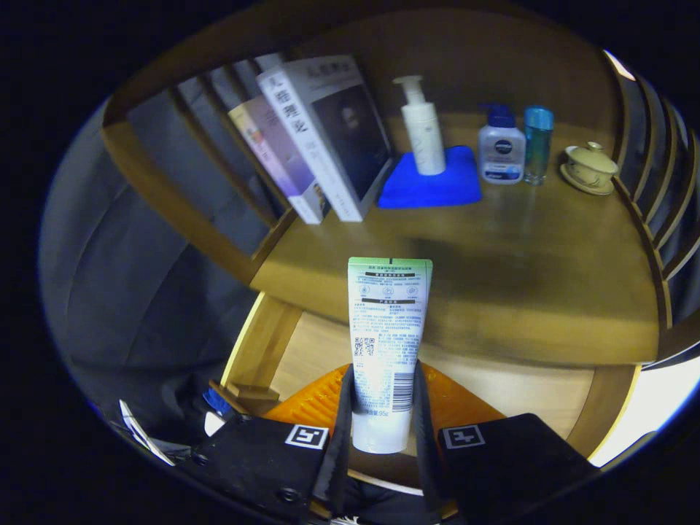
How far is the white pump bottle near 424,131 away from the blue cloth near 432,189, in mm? About 89 millimeters.
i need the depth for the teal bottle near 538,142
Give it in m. Roughly 0.179 meters from the viewpoint.
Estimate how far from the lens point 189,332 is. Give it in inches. 27.6 inches from the camera.
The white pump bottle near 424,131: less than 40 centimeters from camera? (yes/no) yes
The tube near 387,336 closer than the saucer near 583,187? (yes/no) yes
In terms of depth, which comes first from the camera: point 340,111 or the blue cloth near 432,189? It looks like point 340,111 is nearer.
